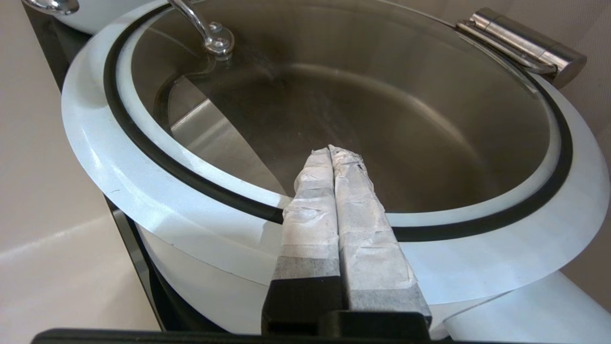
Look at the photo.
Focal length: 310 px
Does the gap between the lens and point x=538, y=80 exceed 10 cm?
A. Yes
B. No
A
